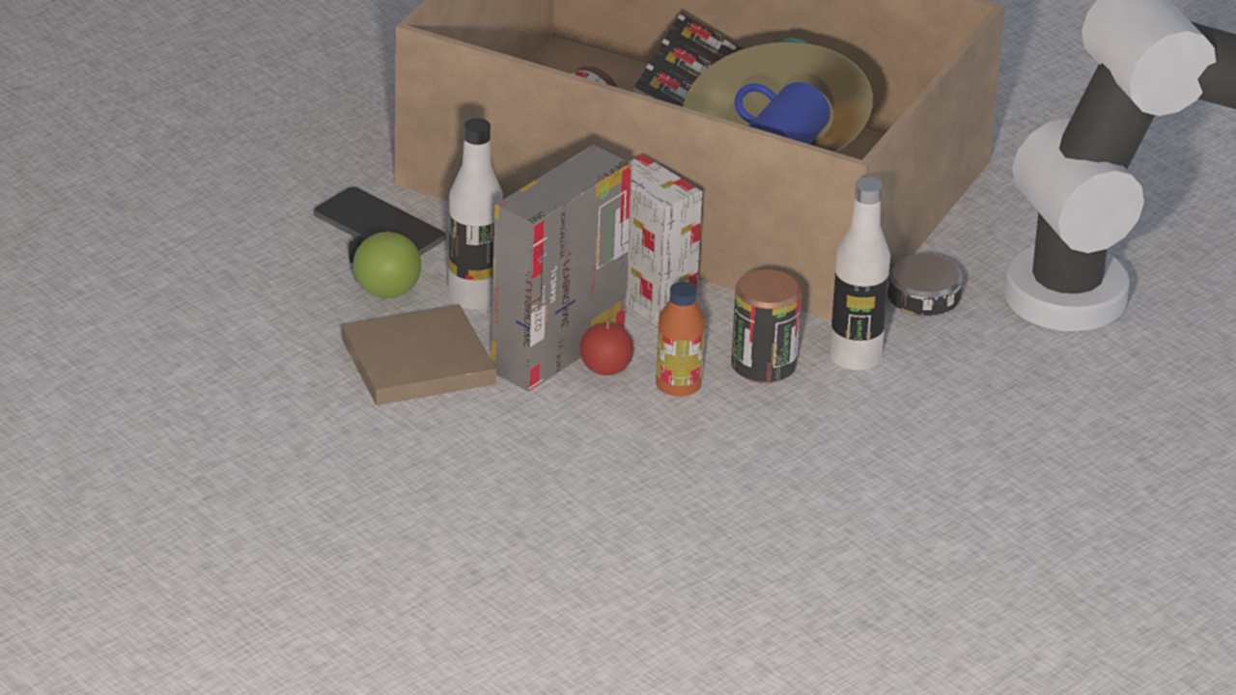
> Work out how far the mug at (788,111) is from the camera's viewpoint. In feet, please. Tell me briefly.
I'd say 17.4 feet.
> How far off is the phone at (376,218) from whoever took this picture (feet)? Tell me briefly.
About 17.8 feet.
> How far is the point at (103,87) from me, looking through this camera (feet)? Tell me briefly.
Depth: 18.5 feet.
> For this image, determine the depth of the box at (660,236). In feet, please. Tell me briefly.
17.1 feet or so.
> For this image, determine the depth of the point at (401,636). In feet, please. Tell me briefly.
I'd estimate 15.7 feet.
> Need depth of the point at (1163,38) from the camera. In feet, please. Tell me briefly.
16.7 feet or so.
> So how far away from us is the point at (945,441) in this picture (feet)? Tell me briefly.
Close to 16.8 feet.
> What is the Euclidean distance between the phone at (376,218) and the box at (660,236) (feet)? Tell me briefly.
It's about 1.3 feet.
